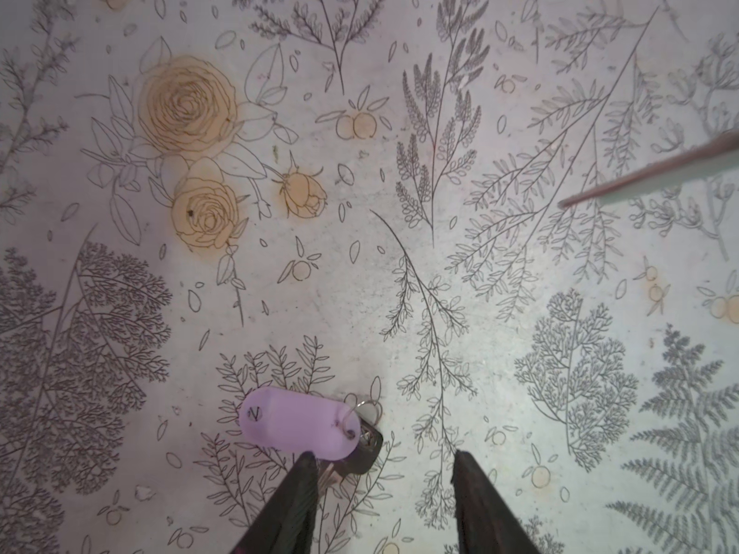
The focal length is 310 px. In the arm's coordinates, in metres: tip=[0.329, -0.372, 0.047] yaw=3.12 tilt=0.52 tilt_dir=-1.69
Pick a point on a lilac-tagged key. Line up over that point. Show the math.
Lilac-tagged key: pixel (298, 424)
Spot straight below the gripper: (380, 424)
Gap right in the image ≈ -0.033 m
Gap up in the image ≈ 0.001 m
Image right, in the arm's axes = (cos(yaw), sin(yaw)) = (cos(3.12), sin(3.12)) = (-1.000, 0.022)
Image up, in the arm's axes = (-sin(yaw), cos(yaw)) = (-0.022, -1.000)
Move = gap right * image right + gap up * image up = -0.033 * (-1.000, 0.022) + 0.001 * (-0.022, -1.000) = (0.033, -0.002) m
Goal = tip + move = (0.329, -0.372) + (0.033, -0.002) = (0.362, -0.374) m
Length of the move = sqrt(0.033^2 + (-0.002)^2) = 0.033 m
Lined up before the move (within 0.02 m)? 0.033 >= 0.02, so no
